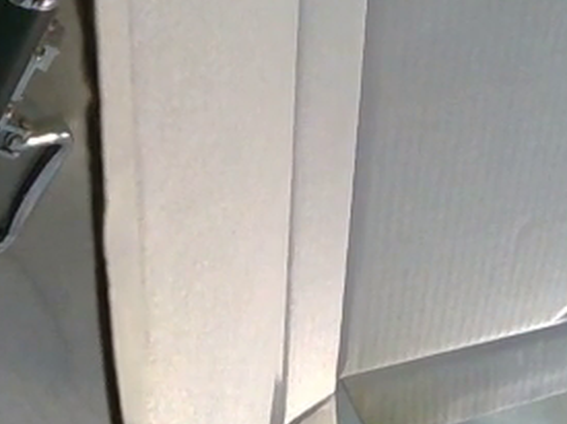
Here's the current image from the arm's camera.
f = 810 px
the surface at (x=40, y=301) range from camera = 445 mm
the surface at (x=79, y=157) range from camera = 366 mm
the surface at (x=71, y=305) range from camera = 446 mm
the surface at (x=522, y=422) range from camera = 514 mm
